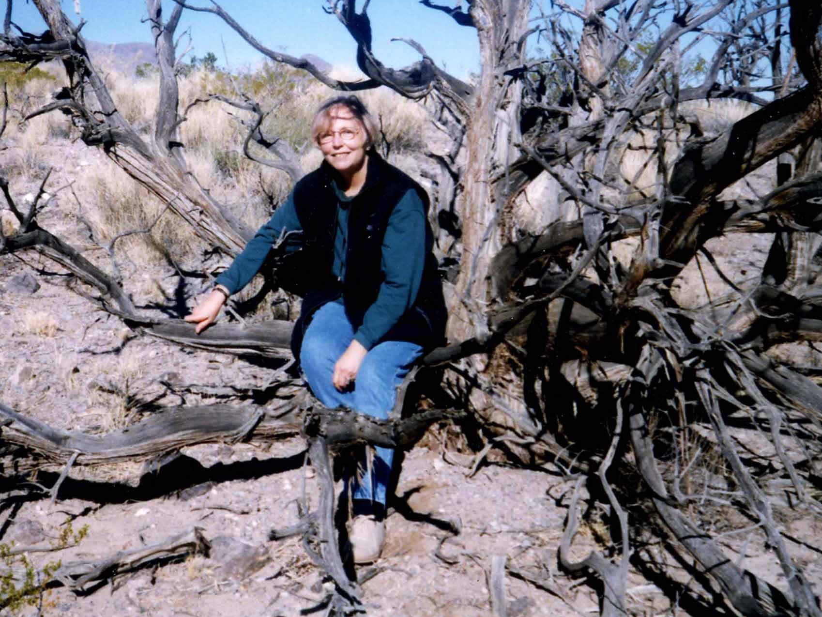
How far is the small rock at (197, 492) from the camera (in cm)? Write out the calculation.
Endpoints: (176, 497), (214, 484)
Real size ≈ 19.7 cm
Size in the image = √((214 − 176)² + (497 − 484)²) = 40 px
Focal length ≈ 620 px
Depth = focal length × real size / size in the image = 620 × 19.7 / 40 = 305.4 cm
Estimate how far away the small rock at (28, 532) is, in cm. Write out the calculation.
Endpoints: (10, 533), (45, 533)
Real size ≈ 15.7 cm
Size in the image = 45 − 10 = 35 px
Depth = focal length × real size / size in the image = 620 × 15.7 / 35 = 278.1 cm
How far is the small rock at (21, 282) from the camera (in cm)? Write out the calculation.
Endpoints: (6, 284), (40, 284)
Real size ≈ 27.9 cm
Size in the image = 40 − 6 = 34 px
Depth = focal length × real size / size in the image = 620 × 27.9 / 34 = 508.8 cm
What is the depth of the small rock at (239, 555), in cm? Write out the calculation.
Endpoints: (210, 557), (270, 557)
Real size ≈ 25.1 cm
Size in the image = 270 − 210 = 60 px
Depth = focal length × real size / size in the image = 620 × 25.1 / 60 = 259.4 cm
